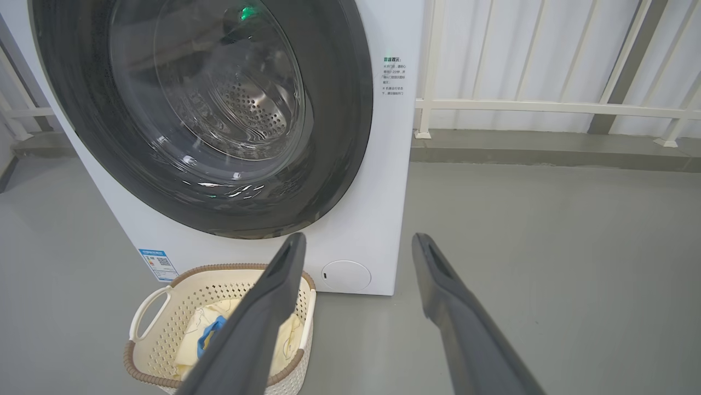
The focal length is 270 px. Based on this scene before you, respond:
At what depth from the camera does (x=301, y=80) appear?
0.347m

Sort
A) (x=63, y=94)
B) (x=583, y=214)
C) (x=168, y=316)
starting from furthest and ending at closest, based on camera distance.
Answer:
1. (x=583, y=214)
2. (x=168, y=316)
3. (x=63, y=94)

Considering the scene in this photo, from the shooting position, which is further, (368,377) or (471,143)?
(471,143)

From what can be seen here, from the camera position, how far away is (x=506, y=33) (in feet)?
3.371

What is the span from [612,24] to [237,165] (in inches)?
55.06

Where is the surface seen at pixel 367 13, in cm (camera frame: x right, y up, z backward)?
(2.2, 21.1, -31.6)

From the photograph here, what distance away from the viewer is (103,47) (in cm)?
36.0

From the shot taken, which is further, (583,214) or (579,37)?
(579,37)

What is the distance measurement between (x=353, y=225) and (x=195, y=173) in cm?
28.2

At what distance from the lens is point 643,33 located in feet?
3.051

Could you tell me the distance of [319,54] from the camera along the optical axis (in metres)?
0.316

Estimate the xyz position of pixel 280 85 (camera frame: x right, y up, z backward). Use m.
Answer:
(-0.100, 0.160, -0.401)

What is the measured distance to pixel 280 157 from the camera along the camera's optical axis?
17.62 inches

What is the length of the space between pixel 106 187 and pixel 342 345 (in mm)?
531

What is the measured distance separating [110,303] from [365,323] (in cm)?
58.9

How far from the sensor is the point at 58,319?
0.577 m

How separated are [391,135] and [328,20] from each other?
0.166 metres

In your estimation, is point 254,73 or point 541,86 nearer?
point 254,73

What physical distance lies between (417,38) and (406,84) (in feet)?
0.173

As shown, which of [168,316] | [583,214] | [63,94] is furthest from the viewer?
[583,214]

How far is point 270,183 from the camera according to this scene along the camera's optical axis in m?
0.434

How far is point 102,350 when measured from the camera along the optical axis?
0.517m

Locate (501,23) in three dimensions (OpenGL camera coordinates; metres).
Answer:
(0.578, 0.646, -1.013)
